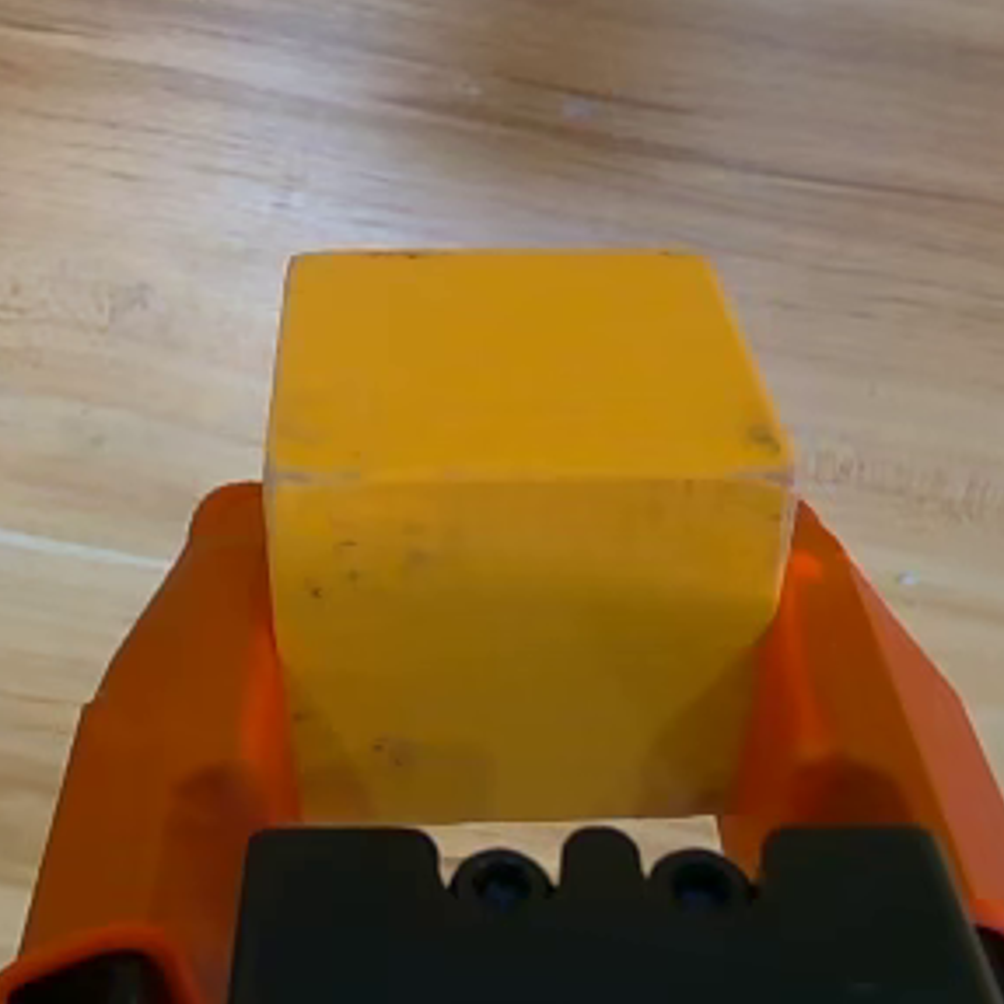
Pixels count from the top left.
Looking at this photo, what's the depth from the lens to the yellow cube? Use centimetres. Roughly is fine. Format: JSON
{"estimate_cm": 11}

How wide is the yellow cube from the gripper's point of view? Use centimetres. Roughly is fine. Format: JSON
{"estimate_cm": 4}

